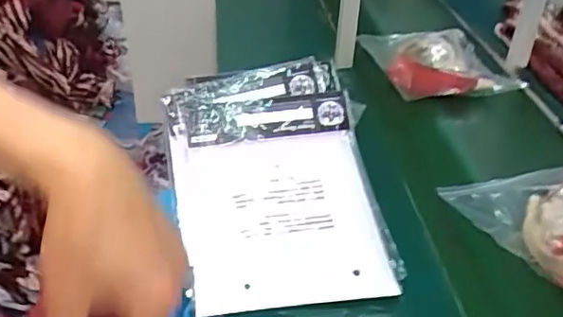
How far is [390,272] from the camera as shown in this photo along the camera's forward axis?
84.5 centimetres

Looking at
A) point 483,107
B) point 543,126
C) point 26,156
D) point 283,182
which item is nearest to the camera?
point 26,156

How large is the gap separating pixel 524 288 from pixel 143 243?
2.675 feet

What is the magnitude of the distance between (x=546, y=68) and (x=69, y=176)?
1294 millimetres

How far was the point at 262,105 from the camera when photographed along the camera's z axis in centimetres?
102.6

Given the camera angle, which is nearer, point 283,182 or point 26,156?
point 26,156

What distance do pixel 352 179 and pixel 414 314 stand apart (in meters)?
0.257

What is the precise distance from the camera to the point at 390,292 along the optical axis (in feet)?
2.751

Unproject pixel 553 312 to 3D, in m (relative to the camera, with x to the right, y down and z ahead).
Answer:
(0.438, 0.248, 0.941)

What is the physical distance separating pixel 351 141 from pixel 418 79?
1.050ft

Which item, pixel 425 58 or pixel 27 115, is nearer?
pixel 27 115

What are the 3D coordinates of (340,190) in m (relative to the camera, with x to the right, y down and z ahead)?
(0.097, 0.053, 0.955)

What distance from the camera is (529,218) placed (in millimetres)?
936

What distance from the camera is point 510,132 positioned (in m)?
1.209

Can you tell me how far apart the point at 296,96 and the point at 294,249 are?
0.942 ft

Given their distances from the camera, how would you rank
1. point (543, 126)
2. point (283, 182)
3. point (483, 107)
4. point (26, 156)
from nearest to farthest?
1. point (26, 156)
2. point (283, 182)
3. point (543, 126)
4. point (483, 107)

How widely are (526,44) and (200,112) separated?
79.0 centimetres

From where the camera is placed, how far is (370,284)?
33.31 inches

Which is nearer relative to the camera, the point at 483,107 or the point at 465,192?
the point at 465,192

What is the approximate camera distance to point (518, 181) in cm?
106.7

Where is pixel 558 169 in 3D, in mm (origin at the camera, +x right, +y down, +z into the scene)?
(505, 21, 1066)

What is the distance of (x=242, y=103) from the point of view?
1.024 meters

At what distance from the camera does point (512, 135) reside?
119.5 cm
